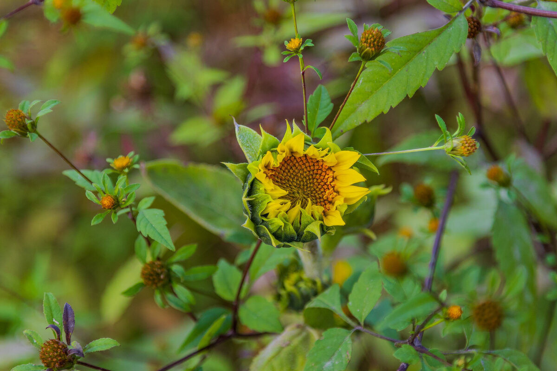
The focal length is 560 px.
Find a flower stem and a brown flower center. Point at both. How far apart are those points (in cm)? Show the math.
Flower stem: pixel (406, 150), depth ≈ 21.0 cm
Brown flower center: pixel (304, 181), depth ≈ 23.7 cm
Gap in the image plane ≈ 3.8 cm
Depth gap = 23.7 - 21.0 = 2.7 cm
Straight-line distance = √(gap in the image plane² + depth gap²) = √(3.8² + 2.7²) = 4.7 cm
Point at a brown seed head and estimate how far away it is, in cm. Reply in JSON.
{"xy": [462, 145], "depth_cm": 22.5}
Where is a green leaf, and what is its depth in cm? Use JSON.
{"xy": [403, 73], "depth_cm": 24.4}
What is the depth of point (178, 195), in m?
0.326
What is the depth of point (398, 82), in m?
0.244
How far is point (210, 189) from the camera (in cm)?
33.2
